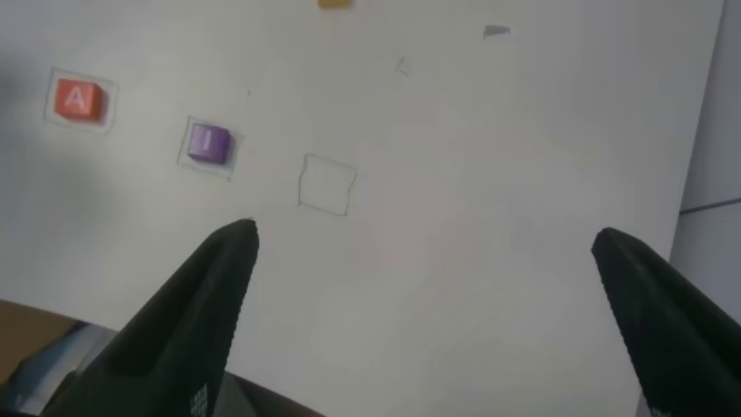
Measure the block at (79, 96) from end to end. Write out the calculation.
Actual size ≈ 3.5 cm
Endpoints: (76, 120), (82, 80)
Size in the image = √((82 - 76)² + (120 - 80)²) = 40 px
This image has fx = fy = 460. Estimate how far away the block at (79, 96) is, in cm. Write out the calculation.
Depth = focal length × actual size / size in the image = 460 × 3.5 / 40 = 40.2 cm
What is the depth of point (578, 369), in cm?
45.7
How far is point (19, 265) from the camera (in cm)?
38.9
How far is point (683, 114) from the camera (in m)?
0.49
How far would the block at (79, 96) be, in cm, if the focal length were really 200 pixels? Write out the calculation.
Depth = focal length × actual size / size in the image = 200 × 3.5 / 40 = 17.5 cm
